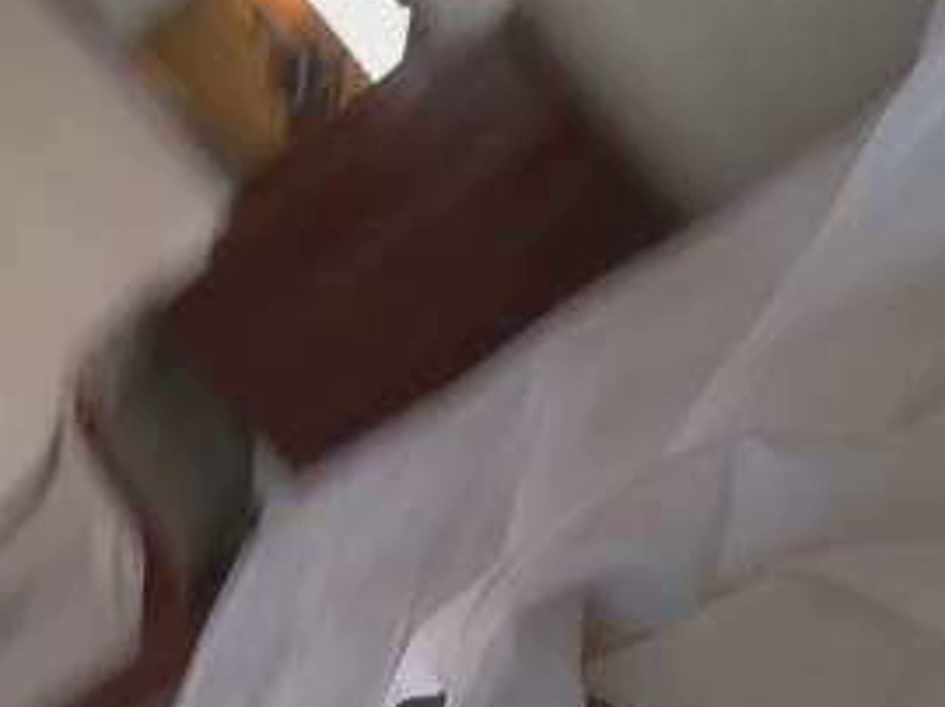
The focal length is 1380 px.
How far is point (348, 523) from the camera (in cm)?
154.6
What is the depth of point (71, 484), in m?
3.76
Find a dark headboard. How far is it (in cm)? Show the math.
Location: (418, 229)
Edge pixels: (205, 375), (590, 114)
Apparent size = sqrt((590 - 205)**2 + (375 - 114)**2) = 465 px
Real size ~ 107.9 cm
Depth = focal length * real size / apparent size = 1380 * 107.9 / 465 = 320.2 cm
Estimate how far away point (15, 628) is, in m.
3.80
